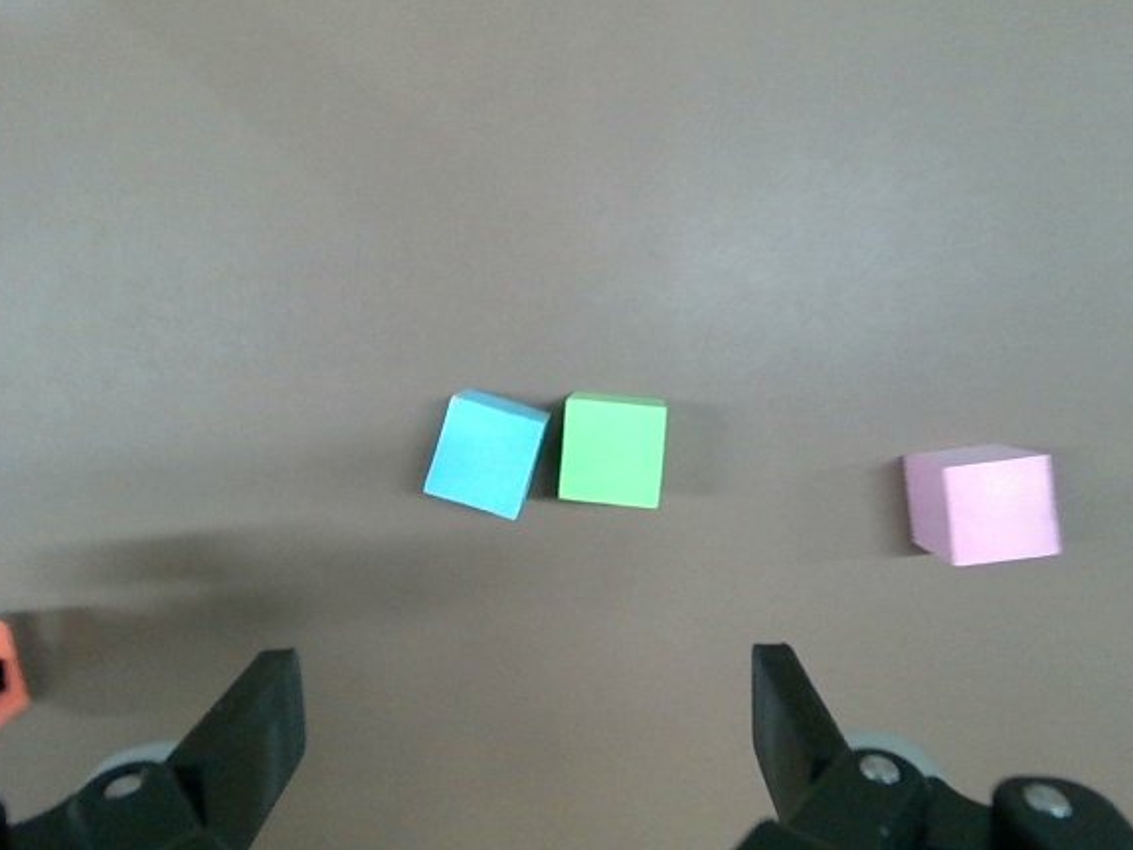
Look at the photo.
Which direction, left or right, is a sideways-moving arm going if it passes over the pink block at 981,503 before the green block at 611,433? left
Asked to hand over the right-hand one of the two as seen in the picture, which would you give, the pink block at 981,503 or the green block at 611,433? the pink block
